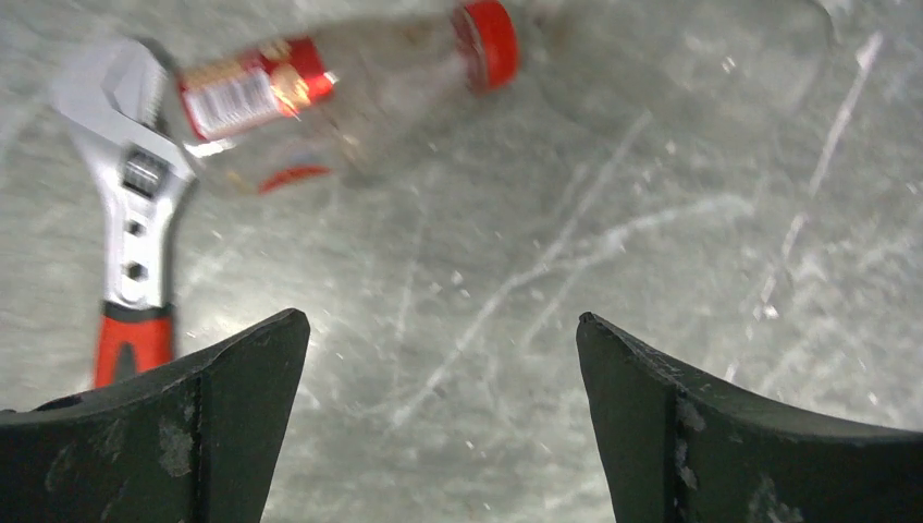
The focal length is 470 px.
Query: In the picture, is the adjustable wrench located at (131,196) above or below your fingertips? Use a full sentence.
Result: In the picture, the adjustable wrench located at (131,196) is above the fingertips.
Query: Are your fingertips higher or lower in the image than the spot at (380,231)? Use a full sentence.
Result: The fingertips are lower in the image.
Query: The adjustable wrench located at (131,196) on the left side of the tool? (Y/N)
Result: Y.
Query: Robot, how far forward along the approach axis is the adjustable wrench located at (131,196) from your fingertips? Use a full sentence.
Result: Only counting the approach direction, the adjustable wrench located at (131,196) is forward of the fingertip plane by 8.1 centimetres.
